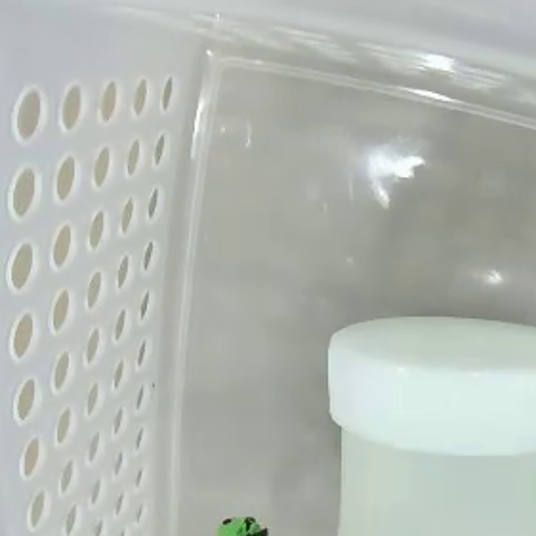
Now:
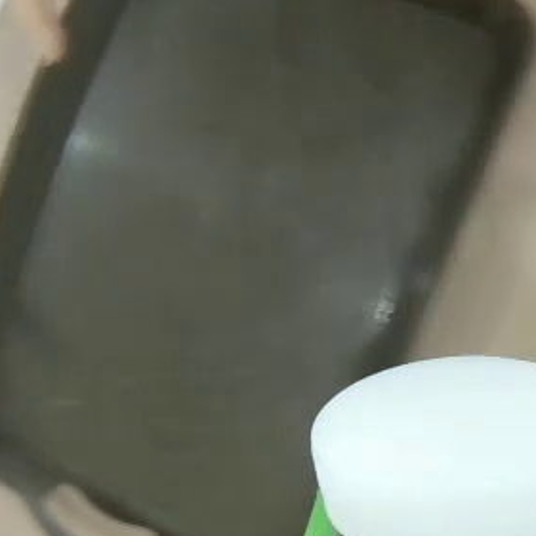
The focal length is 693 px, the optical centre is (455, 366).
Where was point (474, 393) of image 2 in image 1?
moved
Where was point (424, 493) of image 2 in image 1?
moved
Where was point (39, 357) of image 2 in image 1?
out of view
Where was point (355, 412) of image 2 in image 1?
moved
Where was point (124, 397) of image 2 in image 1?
out of view
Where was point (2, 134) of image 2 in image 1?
out of view
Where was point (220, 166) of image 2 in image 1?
out of view
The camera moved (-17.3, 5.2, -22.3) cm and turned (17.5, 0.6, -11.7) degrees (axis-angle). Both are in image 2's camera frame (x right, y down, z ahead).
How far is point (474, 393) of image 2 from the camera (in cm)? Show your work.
Match in image 1: it moved, so can't triangulate
Depth ≈ 13.0 cm
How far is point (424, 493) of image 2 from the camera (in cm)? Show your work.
Match in image 1: it moved, so can't triangulate
Depth ≈ 11.4 cm
